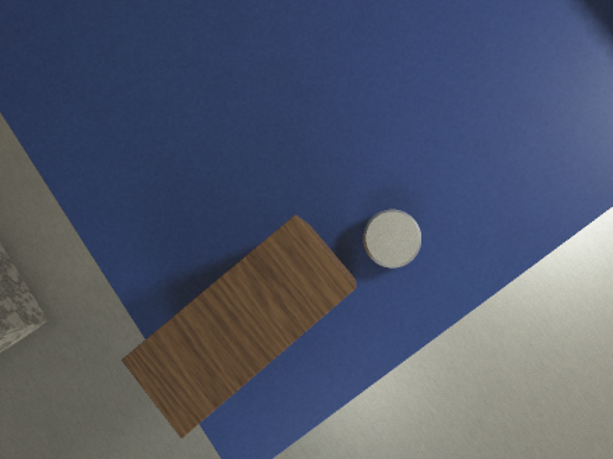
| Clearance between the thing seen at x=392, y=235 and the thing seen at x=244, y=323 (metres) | 0.037 |
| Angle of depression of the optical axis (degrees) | 84 |
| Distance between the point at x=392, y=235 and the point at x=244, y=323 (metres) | 0.257 |
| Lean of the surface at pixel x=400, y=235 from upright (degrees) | 90 |
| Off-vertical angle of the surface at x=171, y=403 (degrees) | 90 |
